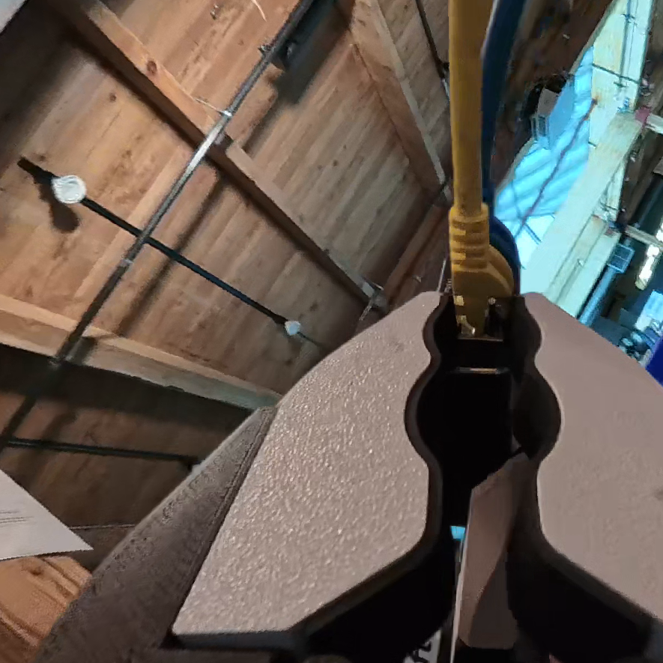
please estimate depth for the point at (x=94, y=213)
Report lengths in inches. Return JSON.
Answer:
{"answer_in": 132}
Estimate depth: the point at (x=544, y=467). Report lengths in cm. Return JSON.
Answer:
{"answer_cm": 8}
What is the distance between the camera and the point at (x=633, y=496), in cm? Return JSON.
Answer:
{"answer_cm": 7}
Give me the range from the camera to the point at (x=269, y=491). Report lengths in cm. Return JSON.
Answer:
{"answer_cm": 8}
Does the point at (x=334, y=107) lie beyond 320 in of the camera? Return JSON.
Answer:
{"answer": false}
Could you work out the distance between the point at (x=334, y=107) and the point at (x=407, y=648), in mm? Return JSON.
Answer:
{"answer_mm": 4552}
